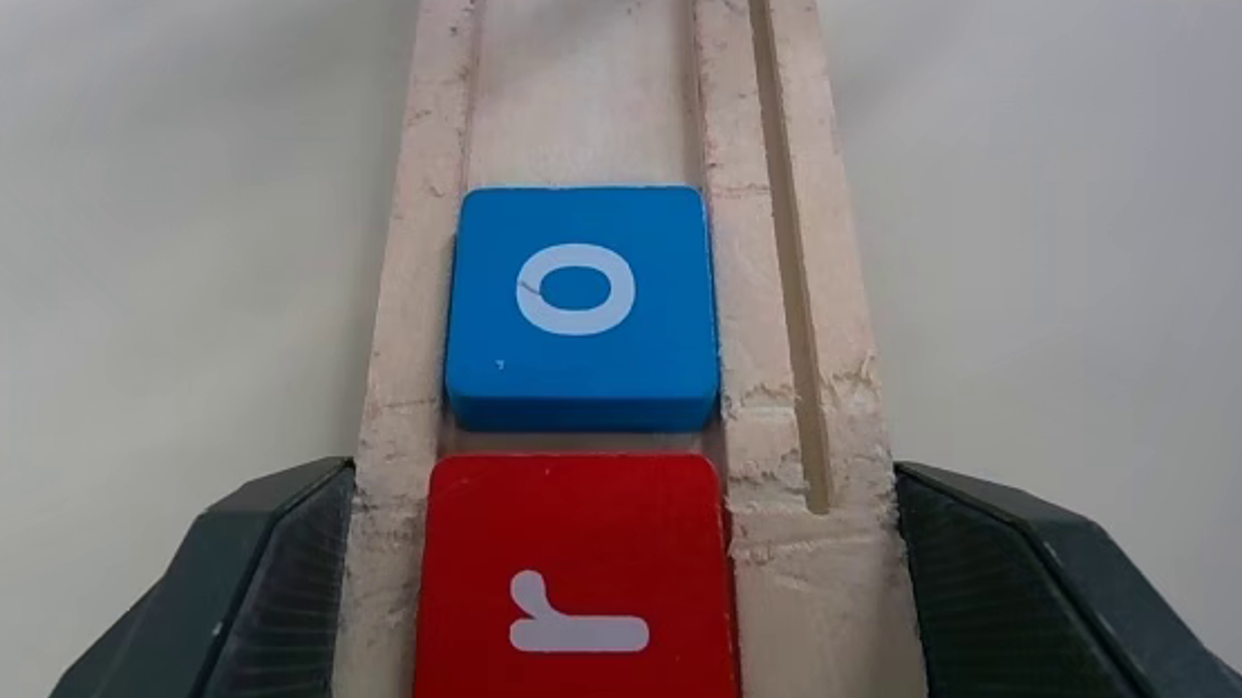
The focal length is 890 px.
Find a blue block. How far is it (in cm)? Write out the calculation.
Pixel: (582, 296)
Edges: (450, 308), (712, 308)
Size in the image = 712 − 450 = 262 px
Physical size ≈ 3.1 cm
Depth = focal length × physical size ÷ size in the image = 890 × 3.1 ÷ 262 = 10.5 cm
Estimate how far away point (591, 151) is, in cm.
12.8
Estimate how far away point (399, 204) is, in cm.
12.2
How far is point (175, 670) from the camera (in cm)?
6.2
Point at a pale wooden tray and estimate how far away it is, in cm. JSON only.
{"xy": [612, 39], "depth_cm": 13.7}
